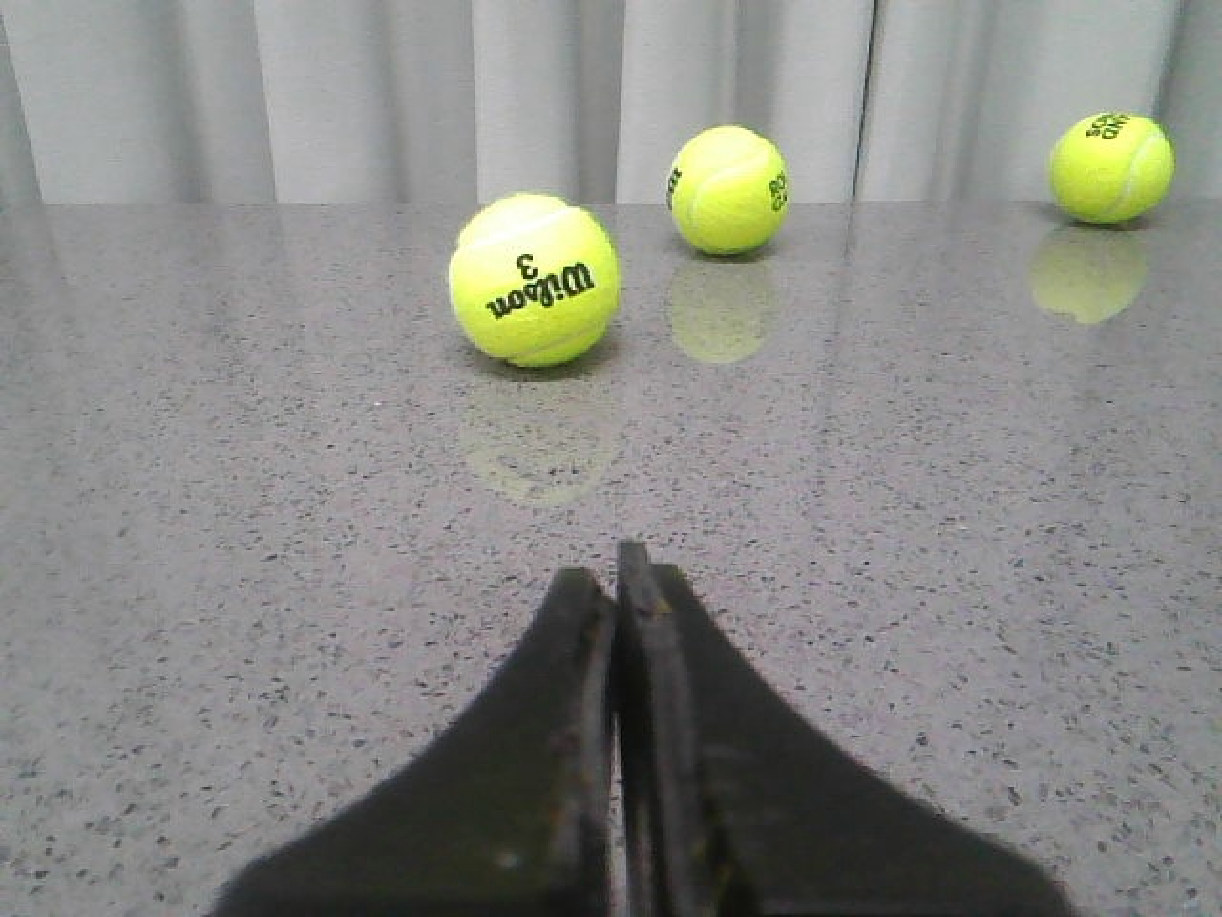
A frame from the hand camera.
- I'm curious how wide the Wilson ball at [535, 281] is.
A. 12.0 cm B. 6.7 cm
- B.
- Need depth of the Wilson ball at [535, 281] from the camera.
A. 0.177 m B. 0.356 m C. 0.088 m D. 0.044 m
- B.
